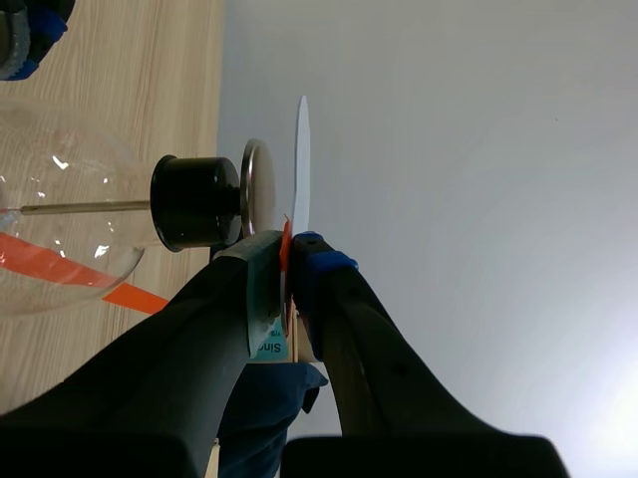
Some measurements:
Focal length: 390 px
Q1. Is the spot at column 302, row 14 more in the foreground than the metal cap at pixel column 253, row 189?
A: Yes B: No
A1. B: No

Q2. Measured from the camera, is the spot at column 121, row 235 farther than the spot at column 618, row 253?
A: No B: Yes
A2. A: No

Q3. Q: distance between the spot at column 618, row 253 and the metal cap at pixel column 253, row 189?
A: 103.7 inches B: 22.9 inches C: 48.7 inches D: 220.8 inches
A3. C: 48.7 inches

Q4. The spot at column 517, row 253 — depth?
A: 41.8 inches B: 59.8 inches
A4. A: 41.8 inches

